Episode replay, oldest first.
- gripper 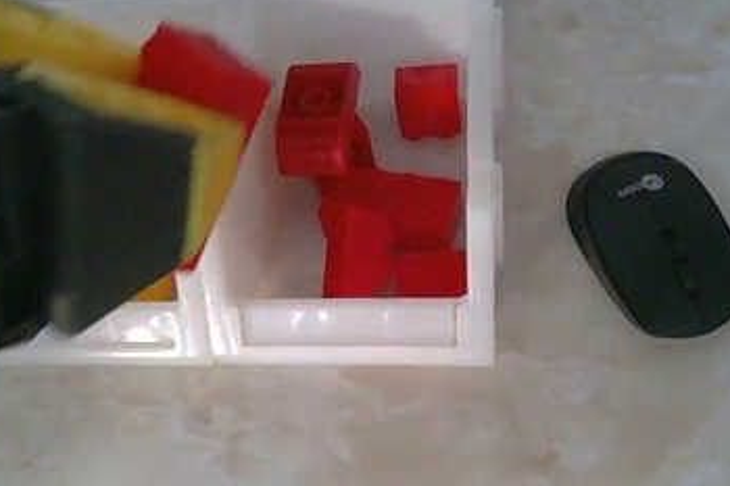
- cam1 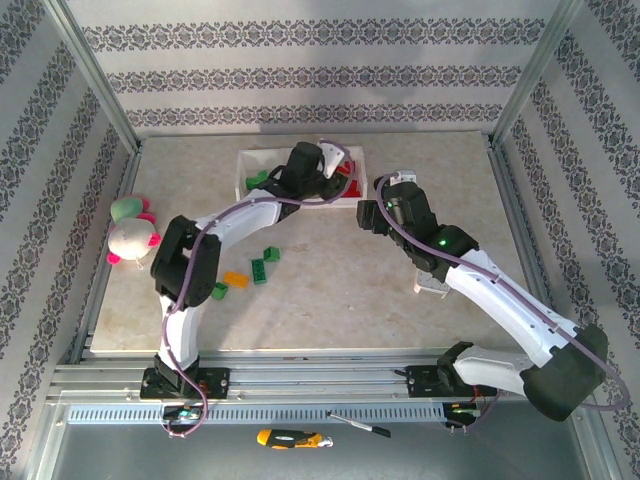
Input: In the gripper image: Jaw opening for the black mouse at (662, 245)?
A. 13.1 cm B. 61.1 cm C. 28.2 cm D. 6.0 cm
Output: D.
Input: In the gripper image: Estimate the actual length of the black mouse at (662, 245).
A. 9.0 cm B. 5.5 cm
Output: A.
